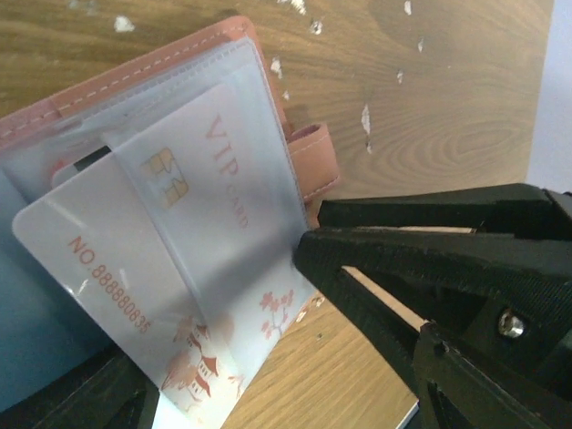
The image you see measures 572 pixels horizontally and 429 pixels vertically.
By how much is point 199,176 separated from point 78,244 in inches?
1.16

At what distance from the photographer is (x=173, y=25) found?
90 millimetres

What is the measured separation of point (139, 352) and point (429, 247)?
7.6cm

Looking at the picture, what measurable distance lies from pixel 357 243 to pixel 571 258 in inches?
2.04

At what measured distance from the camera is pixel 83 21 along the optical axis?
7.6 centimetres

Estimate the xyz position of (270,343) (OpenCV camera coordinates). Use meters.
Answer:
(-0.005, 0.043, 0.118)

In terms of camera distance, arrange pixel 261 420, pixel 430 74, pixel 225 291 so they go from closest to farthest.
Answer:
1. pixel 225 291
2. pixel 261 420
3. pixel 430 74

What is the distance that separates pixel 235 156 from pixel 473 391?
0.074 m

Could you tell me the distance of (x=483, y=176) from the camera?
0.310 meters

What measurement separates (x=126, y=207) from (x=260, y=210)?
0.129 feet

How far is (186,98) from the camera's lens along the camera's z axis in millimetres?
80

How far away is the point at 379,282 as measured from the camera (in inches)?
5.56

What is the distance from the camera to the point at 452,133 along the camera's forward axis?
0.240m

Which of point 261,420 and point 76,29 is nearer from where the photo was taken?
point 76,29

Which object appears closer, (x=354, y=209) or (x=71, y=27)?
(x=71, y=27)

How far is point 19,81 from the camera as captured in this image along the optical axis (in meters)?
0.070

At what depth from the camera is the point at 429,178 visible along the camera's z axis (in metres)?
0.224

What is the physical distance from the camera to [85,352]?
0.271 feet

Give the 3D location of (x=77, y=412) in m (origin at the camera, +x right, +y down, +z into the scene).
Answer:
(-0.037, 0.035, 0.062)

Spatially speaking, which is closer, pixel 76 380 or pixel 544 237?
pixel 76 380

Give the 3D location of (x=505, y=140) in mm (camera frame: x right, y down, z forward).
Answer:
(210, -71, 343)

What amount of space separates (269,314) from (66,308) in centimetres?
5.8

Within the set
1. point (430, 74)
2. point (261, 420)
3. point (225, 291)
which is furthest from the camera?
point (430, 74)
